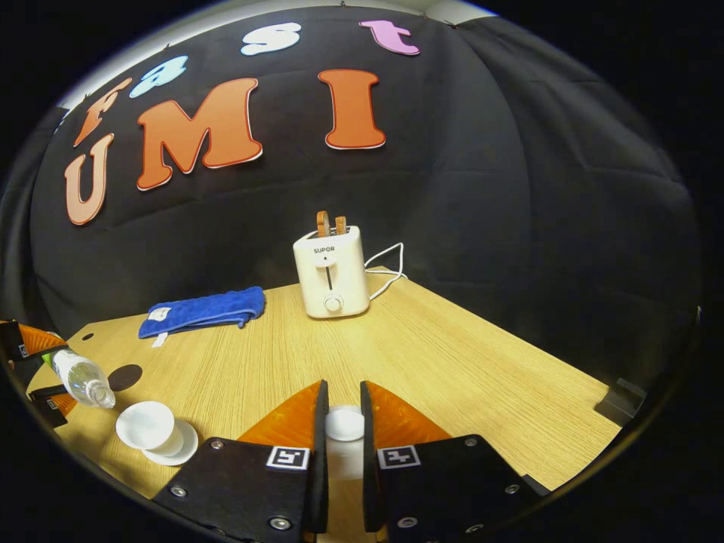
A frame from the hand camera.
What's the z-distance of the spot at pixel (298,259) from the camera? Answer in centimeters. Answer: ~43 centimeters.
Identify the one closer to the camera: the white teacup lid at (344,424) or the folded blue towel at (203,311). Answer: The white teacup lid.
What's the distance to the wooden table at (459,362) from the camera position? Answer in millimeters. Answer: ~271 millimeters.
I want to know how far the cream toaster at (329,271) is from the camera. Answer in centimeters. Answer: ~42 centimeters.
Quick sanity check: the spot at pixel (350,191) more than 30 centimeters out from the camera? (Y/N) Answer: Y.
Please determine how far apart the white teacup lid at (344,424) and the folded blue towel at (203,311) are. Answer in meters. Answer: ~0.51 meters.
